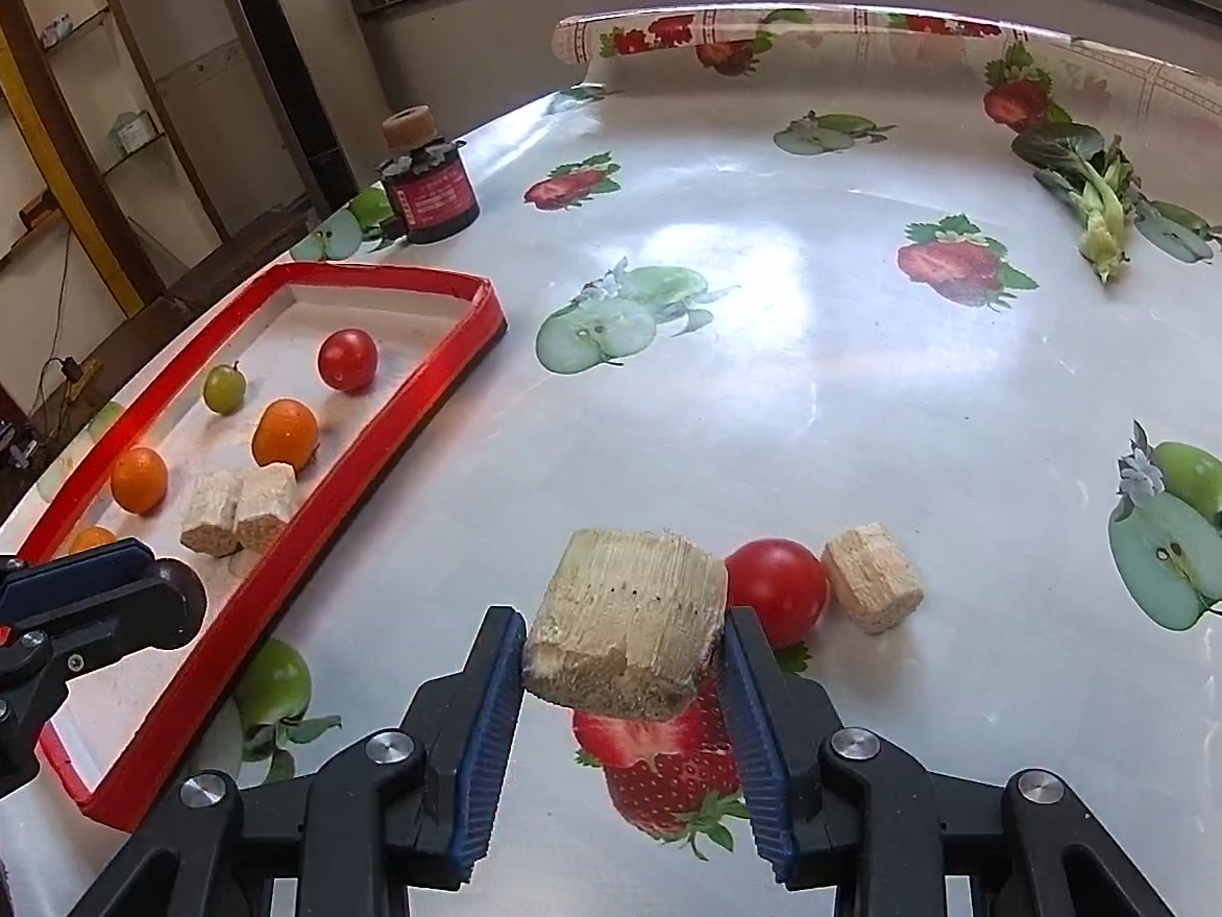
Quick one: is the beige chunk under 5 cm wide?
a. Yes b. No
a
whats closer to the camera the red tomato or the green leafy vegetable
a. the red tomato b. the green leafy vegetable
a
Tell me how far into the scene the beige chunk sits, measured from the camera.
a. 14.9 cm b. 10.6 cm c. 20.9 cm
b
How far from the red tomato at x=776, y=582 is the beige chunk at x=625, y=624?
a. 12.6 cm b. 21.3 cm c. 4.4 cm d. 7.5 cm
d
